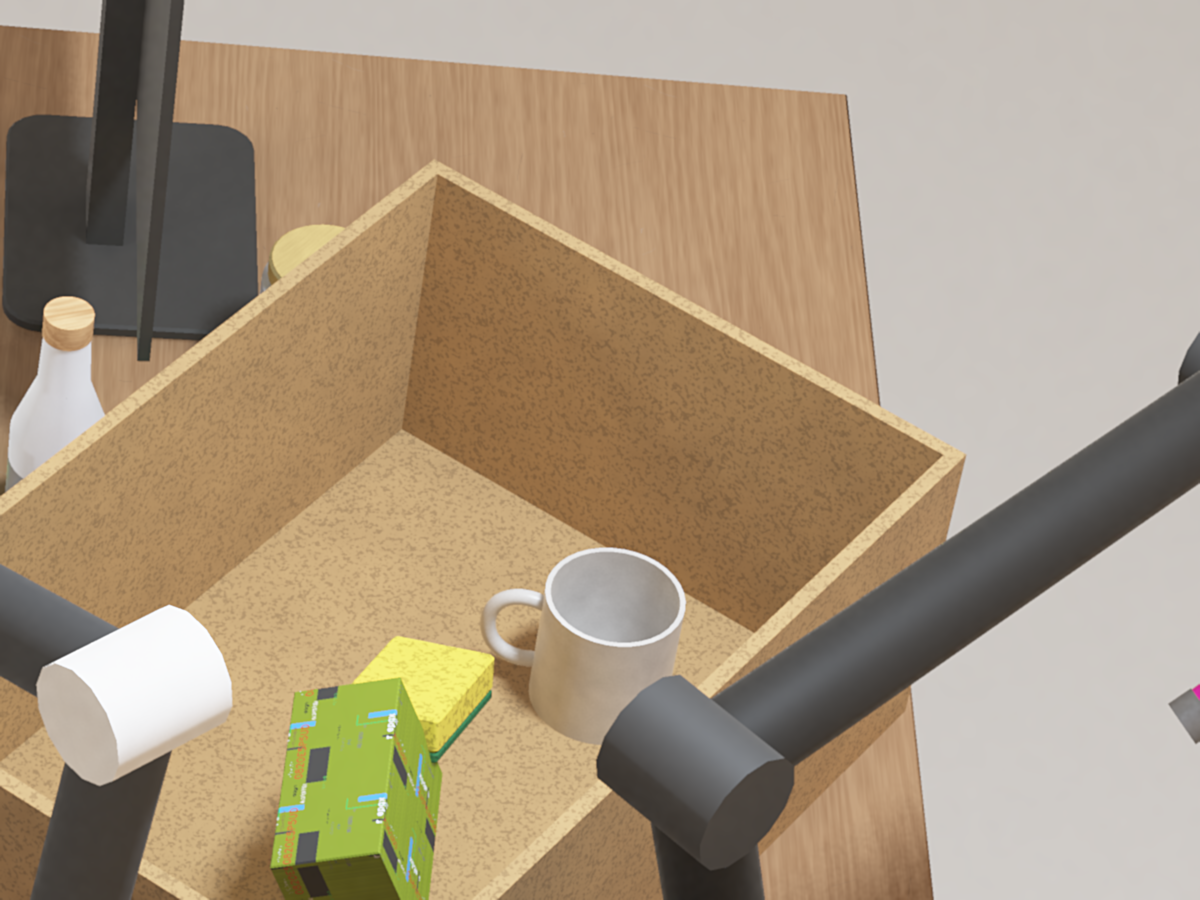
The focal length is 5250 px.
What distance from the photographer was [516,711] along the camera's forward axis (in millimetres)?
3255

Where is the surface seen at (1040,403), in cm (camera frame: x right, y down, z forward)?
(41.9, -4.4, 498.9)

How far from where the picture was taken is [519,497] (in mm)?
3400

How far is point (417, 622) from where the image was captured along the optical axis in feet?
10.84

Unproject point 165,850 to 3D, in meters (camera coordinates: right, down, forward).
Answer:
(-0.259, 0.239, 3.131)

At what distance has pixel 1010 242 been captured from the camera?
5163 mm

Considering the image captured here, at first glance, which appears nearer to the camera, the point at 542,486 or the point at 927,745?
the point at 542,486

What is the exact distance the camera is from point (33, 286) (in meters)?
3.48

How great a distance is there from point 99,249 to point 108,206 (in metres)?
0.03

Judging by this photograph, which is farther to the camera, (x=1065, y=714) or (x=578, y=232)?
(x=1065, y=714)

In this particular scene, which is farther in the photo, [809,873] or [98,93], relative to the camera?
[98,93]

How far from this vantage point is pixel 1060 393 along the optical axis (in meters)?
5.00

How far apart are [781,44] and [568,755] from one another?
7.256 feet

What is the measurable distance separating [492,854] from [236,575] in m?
0.28

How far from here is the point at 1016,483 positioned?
4900mm

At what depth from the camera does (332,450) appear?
335.8 centimetres

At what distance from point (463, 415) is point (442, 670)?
401 mm
